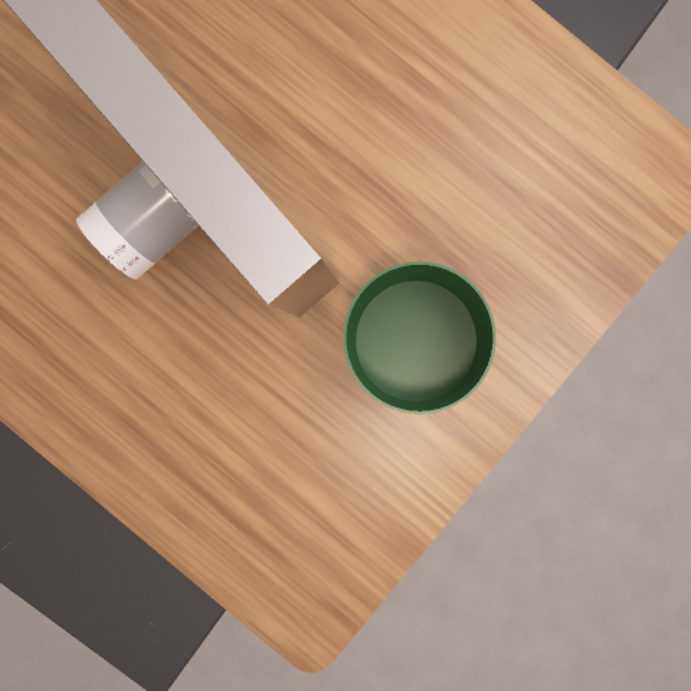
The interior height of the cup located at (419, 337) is 65mm.
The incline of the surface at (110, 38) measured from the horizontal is 0 degrees.
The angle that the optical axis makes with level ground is 86 degrees.
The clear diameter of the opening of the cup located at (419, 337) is 75mm.
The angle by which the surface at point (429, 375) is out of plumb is 90 degrees.
